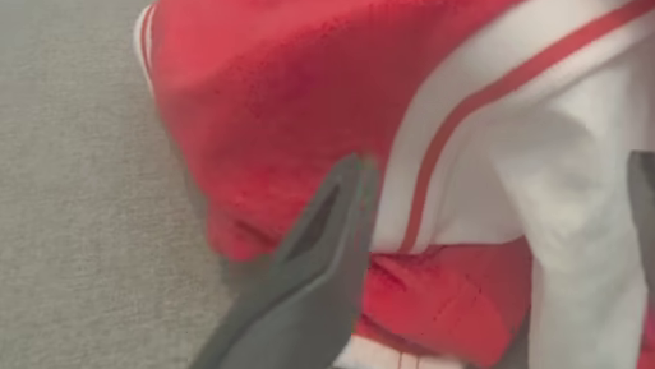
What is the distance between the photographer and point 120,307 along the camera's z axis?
0.606 ft

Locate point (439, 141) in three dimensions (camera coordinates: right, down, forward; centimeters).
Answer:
(2.4, -0.9, 13.5)

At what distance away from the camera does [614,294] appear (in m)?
0.122

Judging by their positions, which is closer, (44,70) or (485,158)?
(485,158)

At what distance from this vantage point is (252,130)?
0.159m

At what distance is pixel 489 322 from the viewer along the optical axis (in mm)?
159

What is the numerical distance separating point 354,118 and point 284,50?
2.1cm

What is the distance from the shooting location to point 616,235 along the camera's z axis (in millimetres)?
117

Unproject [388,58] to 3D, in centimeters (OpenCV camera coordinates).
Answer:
(1.2, -2.6, 12.9)

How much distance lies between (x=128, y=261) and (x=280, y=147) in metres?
0.062

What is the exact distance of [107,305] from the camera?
186mm

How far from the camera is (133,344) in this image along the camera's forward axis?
17.7cm

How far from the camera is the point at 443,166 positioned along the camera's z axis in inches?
5.47

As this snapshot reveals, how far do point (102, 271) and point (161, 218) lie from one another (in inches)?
0.85

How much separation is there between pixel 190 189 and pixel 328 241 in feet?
0.447

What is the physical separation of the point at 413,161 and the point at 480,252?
3.4cm

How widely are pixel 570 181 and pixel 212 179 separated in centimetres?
9.4

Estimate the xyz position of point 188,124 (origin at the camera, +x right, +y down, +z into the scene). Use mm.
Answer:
(-34, -15, 173)

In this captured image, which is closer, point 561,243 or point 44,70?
point 561,243

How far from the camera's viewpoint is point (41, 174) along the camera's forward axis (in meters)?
0.223
